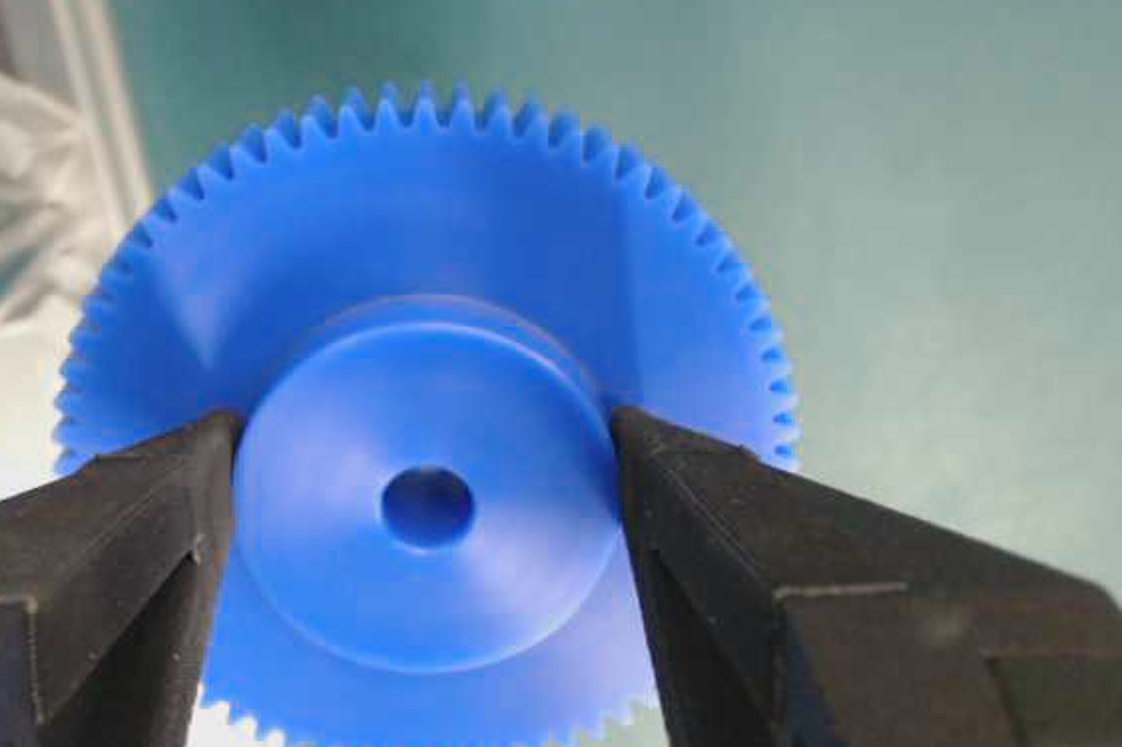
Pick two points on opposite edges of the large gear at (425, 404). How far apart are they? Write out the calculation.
Real size ≈ 9.1 cm
Edges: (239, 716), (591, 128)
Size in pixels = √((591 − 239)² + (716 − 128)²) = 685 px
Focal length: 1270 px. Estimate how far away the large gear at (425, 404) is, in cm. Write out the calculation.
Distance = focal length × real size ÷ size in pixels = 1270 × 9.1 ÷ 685 = 16.9 cm
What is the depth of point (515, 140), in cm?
15.3
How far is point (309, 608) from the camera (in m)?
0.159
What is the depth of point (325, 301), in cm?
15.9
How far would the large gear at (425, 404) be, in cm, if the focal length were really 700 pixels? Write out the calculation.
Distance = focal length × real size ÷ size in pixels = 700 × 9.1 ÷ 685 = 9.3 cm
